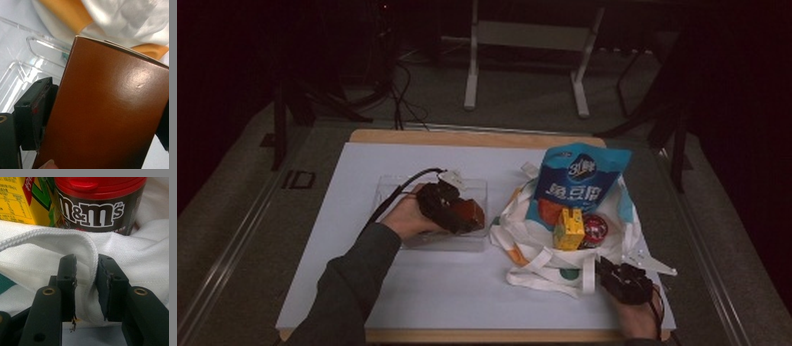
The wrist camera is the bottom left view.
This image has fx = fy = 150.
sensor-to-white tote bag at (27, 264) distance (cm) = 9.9
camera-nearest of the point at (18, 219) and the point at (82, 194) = point at (82, 194)
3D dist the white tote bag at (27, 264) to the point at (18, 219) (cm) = 4.1
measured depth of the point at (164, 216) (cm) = 15.5
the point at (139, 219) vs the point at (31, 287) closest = point at (31, 287)
